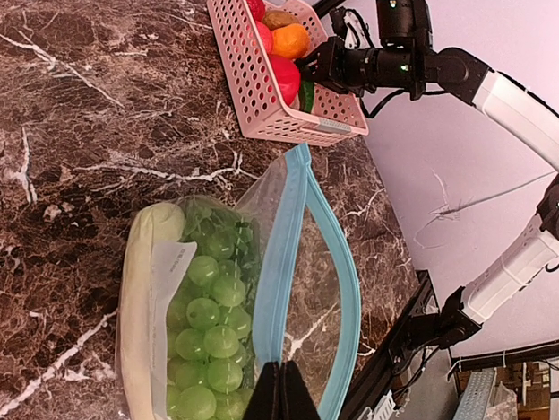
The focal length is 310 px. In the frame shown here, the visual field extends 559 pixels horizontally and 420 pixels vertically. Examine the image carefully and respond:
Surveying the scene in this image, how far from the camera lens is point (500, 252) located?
22.66 inches

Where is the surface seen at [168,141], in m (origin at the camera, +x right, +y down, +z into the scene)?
(-0.116, -0.072, 0.305)

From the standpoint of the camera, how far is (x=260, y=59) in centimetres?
34.3

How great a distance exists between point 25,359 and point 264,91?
0.353m

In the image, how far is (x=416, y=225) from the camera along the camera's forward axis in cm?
69.9

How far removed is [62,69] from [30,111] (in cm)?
6.1

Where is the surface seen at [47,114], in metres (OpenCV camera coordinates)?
(-0.210, -0.087, 0.215)

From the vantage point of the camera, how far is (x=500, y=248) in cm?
57.3

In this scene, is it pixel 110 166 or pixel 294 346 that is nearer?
pixel 110 166

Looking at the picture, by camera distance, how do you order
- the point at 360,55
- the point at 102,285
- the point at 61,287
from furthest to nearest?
1. the point at 360,55
2. the point at 102,285
3. the point at 61,287

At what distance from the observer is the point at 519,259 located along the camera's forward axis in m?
0.346

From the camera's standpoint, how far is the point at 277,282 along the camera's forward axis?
10.8cm

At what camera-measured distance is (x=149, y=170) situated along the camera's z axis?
10.95 inches

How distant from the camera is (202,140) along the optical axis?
33.6cm

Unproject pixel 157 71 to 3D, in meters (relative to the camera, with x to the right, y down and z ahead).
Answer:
(-0.144, -0.163, 0.318)

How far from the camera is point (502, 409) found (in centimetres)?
51.7

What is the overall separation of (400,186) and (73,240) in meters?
0.679

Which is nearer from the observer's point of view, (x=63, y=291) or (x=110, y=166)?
(x=63, y=291)

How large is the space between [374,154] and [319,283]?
17.36 inches

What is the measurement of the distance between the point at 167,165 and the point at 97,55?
0.502 feet

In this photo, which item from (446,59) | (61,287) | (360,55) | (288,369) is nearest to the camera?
(288,369)

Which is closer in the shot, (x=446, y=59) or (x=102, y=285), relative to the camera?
(x=102, y=285)
